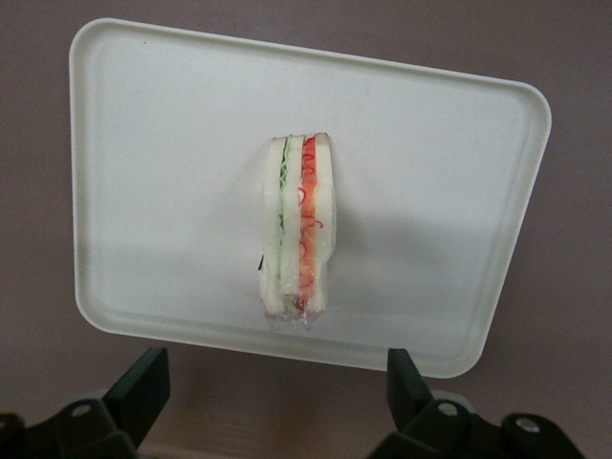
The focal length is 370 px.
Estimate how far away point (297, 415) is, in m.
0.377
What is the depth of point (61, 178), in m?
0.317
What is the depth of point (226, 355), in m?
0.361
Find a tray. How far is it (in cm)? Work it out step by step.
Location: (172, 115)
Endpoints: (72, 170), (516, 237)
Span in the image = sqrt((516 - 72)^2 + (237 - 170)^2) = 449 px
Physical span: about 38.4 cm
Distance from the camera = focal length * physical span / span in the image = 370 * 38.4 / 449 = 31.6 cm
